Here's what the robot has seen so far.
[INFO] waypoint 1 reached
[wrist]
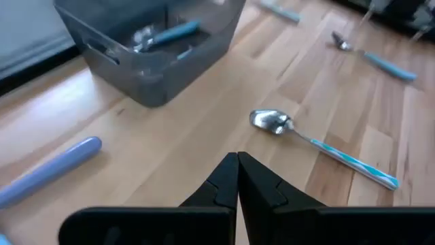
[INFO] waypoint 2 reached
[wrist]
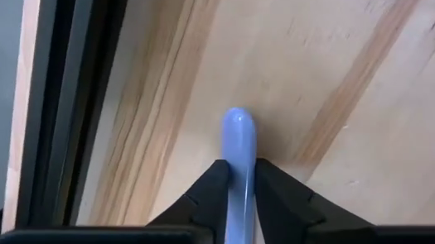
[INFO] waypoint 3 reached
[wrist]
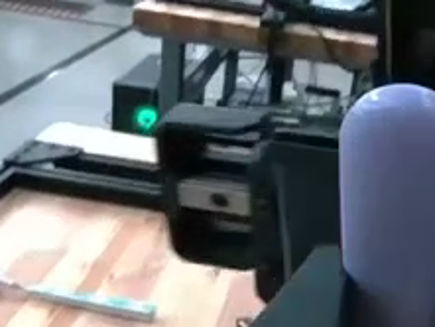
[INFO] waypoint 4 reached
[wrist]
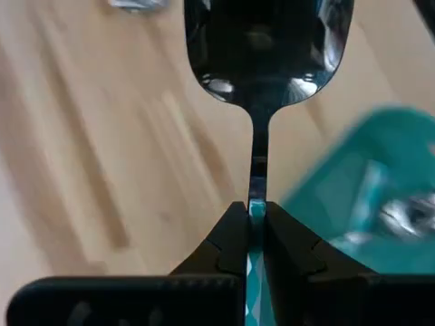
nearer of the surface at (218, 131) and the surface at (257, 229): the surface at (257, 229)
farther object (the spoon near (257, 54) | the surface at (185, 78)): the surface at (185, 78)
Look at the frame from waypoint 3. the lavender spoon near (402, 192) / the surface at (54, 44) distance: 4482 mm
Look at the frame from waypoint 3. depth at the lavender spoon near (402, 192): 83 mm
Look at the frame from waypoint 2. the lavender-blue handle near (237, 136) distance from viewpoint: 95 mm
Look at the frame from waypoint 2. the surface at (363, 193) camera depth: 97 mm
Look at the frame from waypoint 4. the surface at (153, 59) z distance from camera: 270 mm
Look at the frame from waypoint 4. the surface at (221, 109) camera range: 257 mm
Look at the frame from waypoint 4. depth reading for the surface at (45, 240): 270 mm
